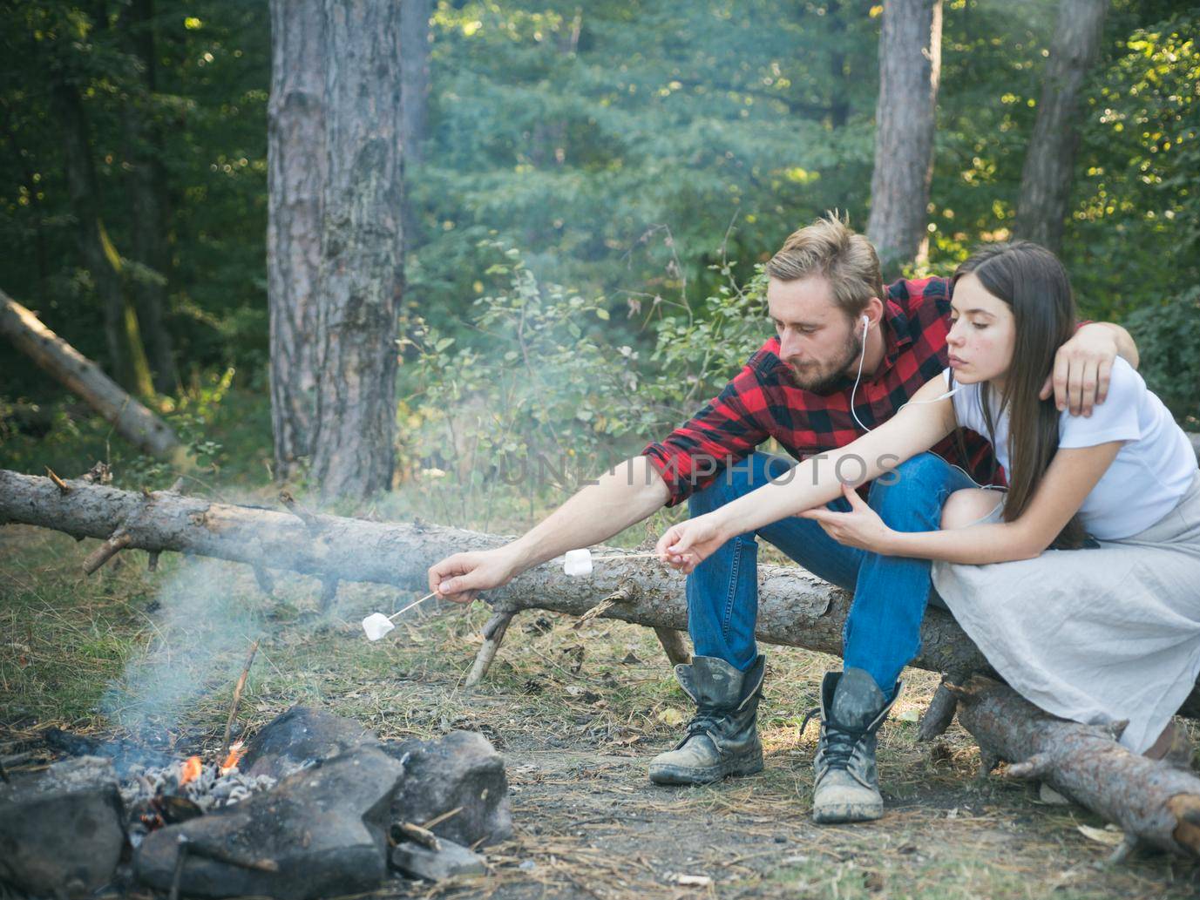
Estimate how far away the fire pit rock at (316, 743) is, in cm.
263.5
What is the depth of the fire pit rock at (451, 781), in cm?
240.0
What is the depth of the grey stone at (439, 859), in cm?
222.5
